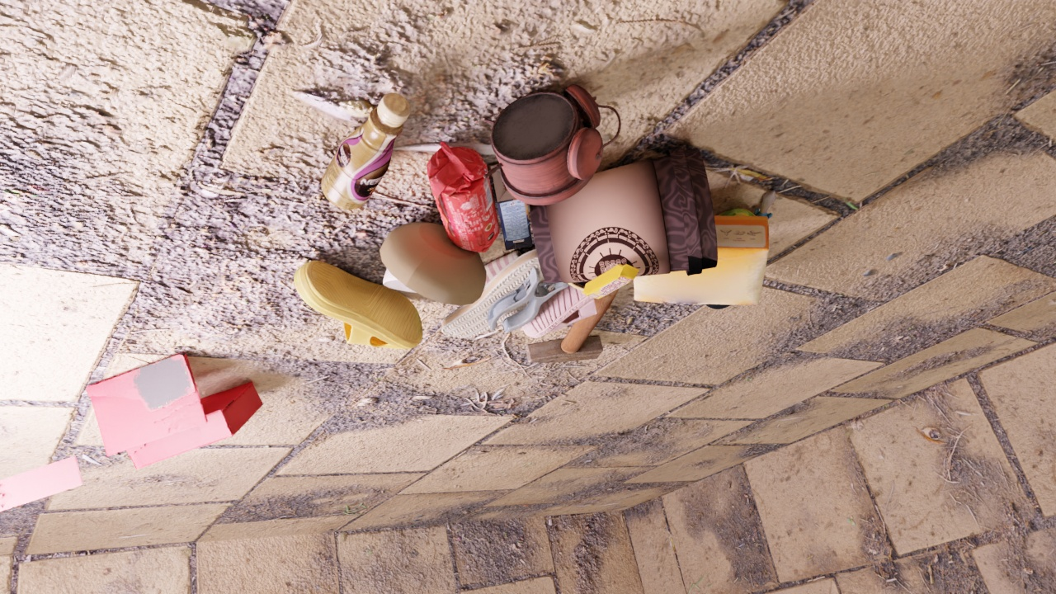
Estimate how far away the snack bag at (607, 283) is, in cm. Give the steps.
Edges: (586, 295), (634, 267)
Actual size ≈ 7.3 cm
Size in pixels = √((634 − 586)² + (295 − 267)²) = 56 px
Focal length ≈ 760 px
Distance from the camera = focal length × actual size / size in pixels = 760 × 7.3 / 56 = 99.1 cm
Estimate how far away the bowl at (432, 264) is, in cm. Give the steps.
Edges: (382, 262), (483, 262)
Actual size ≈ 13.7 cm
Size in pixels = 483 − 382 = 101 px
Distance from the camera = focal length × actual size / size in pixels = 760 × 13.7 / 101 = 103.1 cm
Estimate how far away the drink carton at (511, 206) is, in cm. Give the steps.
Edges: (496, 163), (515, 249)
Actual size ≈ 11.8 cm
Size in pixels = √((515 − 496)² + (249 − 163)²) = 88 px
Distance from the camera = focal length × actual size / size in pixels = 760 × 11.8 / 88 = 101.9 cm
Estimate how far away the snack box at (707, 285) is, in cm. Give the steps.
Edges: (635, 279), (763, 279)
Actual size ≈ 19.5 cm
Size in pixels = 763 − 635 = 128 px
Distance from the camera = focal length × actual size / size in pixels = 760 × 19.5 / 128 = 115.8 cm
